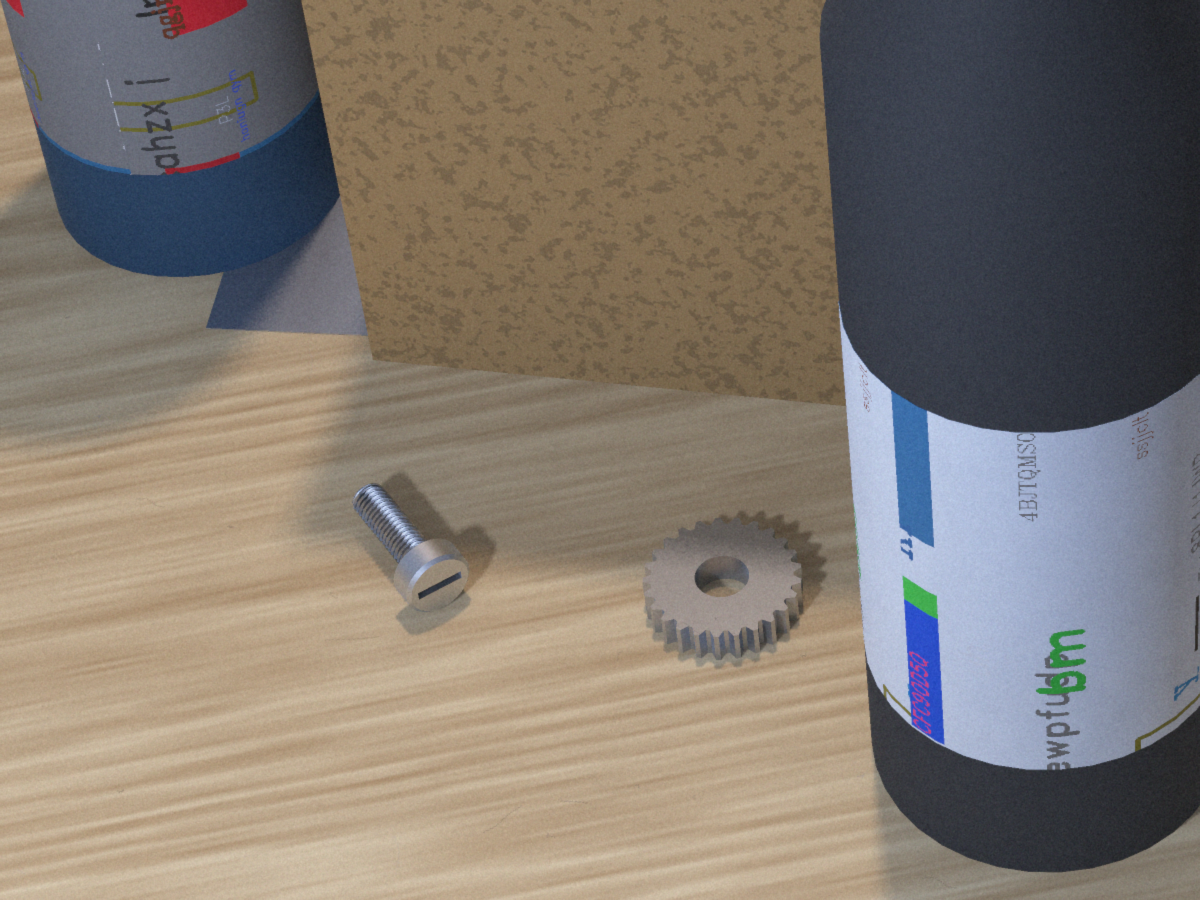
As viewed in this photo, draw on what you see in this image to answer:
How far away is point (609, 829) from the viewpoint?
0.959 meters

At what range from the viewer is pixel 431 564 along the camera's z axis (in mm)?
1002

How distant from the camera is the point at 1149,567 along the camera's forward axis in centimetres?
86.4

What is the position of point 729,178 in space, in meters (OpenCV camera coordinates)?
(0.034, -0.070, 0.999)

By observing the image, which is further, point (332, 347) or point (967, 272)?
point (332, 347)

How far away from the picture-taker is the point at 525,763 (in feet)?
3.204

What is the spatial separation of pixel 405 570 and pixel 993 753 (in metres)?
0.177

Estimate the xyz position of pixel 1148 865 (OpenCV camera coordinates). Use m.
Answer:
(0.133, 0.101, 0.936)

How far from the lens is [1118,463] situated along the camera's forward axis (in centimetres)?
83.5

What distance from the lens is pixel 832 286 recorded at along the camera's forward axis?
101.9 centimetres

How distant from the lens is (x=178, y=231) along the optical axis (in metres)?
1.099

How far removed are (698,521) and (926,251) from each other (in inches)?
9.06

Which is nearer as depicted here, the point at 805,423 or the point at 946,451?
the point at 946,451

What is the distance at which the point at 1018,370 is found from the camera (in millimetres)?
812

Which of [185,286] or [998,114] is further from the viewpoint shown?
[185,286]

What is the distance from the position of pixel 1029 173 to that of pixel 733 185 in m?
0.235
